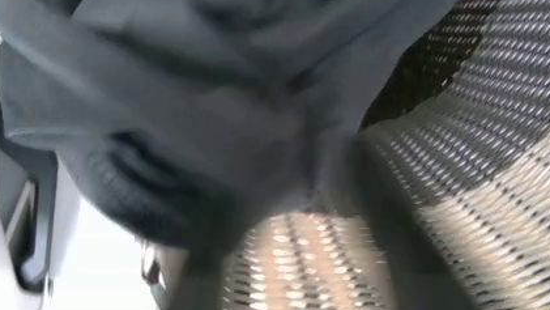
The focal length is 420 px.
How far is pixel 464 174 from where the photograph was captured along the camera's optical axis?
0.387m

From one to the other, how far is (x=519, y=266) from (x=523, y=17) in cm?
27.3

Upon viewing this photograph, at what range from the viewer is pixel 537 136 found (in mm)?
361

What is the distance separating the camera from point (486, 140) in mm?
402

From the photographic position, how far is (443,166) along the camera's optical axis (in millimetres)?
411

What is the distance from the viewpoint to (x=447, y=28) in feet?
1.708

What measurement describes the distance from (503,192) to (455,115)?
0.130m

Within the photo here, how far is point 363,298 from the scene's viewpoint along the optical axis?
26.7 cm

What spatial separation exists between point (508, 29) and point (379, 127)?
0.560 ft

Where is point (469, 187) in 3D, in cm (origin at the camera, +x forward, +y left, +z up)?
(37.2, -17.0, -2.8)

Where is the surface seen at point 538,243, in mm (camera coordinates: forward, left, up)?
(296, -183, -62)

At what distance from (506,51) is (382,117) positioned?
6.10 inches

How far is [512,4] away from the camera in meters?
0.448

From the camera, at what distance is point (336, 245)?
313 millimetres

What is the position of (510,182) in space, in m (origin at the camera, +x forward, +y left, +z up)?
(0.351, -0.193, -0.022)

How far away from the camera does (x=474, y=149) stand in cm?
40.4
